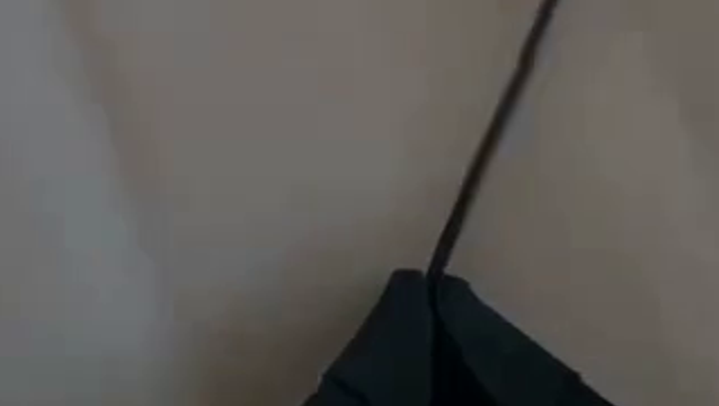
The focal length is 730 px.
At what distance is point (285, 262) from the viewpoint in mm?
104

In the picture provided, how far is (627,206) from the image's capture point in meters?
0.105

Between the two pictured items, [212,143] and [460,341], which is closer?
[460,341]

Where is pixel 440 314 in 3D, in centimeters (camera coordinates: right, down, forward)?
(1.0, 1.4, 9.3)

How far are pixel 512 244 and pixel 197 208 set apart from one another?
4.5cm

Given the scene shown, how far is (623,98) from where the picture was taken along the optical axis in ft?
0.349

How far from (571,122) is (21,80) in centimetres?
8.0

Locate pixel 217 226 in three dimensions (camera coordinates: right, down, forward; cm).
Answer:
(-2.0, 0.3, 10.4)

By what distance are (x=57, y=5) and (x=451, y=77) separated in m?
0.059

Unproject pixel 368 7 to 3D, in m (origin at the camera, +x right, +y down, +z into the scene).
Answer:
(0.001, -0.029, 0.108)

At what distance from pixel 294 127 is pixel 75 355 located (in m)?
0.044

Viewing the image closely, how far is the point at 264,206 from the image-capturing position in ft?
0.343

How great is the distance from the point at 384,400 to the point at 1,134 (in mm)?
71

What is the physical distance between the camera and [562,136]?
10.6cm

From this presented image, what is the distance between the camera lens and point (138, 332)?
0.103 metres

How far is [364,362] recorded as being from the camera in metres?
0.078

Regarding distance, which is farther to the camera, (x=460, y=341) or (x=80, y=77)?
(x=80, y=77)

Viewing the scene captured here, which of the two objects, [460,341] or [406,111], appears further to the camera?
[406,111]

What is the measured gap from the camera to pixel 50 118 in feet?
0.347

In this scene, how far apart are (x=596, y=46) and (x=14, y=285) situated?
90 mm

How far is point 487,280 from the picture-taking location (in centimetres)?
10.4
